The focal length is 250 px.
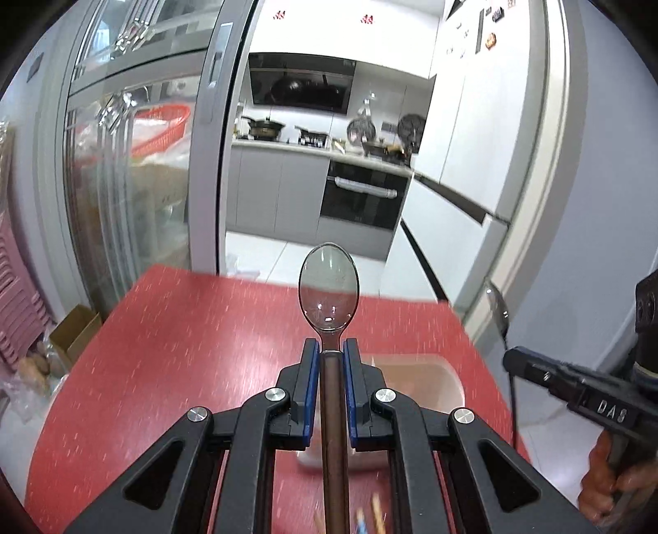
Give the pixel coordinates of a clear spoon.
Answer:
[329,288]

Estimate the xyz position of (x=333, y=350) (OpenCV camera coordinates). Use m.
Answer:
(0.001, 0.033, 0.117)

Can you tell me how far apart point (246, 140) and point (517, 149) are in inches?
73.70

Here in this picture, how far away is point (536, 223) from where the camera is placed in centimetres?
36.7

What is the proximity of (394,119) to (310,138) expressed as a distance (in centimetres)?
80.8

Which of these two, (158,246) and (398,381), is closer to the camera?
(398,381)

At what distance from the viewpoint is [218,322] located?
1.385 ft

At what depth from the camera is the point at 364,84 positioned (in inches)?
69.51

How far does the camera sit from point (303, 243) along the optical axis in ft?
6.812

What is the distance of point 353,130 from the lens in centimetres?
200.3

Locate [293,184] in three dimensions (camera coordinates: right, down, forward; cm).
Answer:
(-29.1, -73.7, 183.1)

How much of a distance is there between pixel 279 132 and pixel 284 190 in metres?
0.557

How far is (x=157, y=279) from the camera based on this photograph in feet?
1.574

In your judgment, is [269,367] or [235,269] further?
[235,269]

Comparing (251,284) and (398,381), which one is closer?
(398,381)

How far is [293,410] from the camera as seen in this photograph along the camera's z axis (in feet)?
0.242

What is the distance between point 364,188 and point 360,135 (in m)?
0.679

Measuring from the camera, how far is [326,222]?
1967 mm
